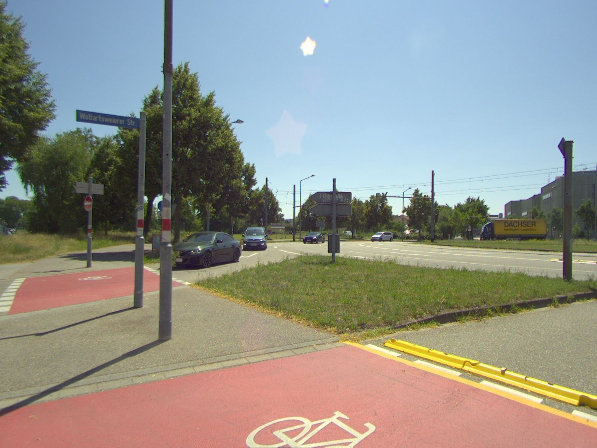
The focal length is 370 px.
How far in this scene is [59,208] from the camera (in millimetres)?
35511

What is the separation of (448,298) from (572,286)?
4.16m

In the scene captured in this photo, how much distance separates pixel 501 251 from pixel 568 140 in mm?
13355

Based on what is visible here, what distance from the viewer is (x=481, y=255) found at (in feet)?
64.7

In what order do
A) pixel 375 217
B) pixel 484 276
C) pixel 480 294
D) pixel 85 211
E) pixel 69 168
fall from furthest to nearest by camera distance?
1. pixel 375 217
2. pixel 69 168
3. pixel 85 211
4. pixel 484 276
5. pixel 480 294

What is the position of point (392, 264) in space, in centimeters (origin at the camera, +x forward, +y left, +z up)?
(1334, -337, -140)

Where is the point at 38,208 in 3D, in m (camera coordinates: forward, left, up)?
(35.12, 25.45, 1.43)

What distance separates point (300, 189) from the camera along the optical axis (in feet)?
199

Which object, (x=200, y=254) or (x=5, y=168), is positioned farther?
(x=5, y=168)

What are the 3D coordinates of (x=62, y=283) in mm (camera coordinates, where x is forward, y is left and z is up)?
(9187, 6054, -1467)

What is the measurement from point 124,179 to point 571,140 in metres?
23.1

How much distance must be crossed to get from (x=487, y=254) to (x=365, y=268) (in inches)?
454

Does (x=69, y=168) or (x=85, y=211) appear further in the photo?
(x=69, y=168)

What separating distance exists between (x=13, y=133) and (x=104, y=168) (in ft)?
55.7

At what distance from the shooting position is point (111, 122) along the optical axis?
21.9ft

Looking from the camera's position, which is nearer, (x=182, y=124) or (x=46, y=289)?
(x=182, y=124)

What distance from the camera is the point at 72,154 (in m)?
33.6

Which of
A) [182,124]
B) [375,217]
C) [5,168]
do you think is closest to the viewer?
[182,124]

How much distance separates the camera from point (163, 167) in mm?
21391

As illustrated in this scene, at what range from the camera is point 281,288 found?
794 centimetres

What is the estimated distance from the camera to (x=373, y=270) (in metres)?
11.4

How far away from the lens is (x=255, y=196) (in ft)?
146

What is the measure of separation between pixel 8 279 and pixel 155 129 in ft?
22.9
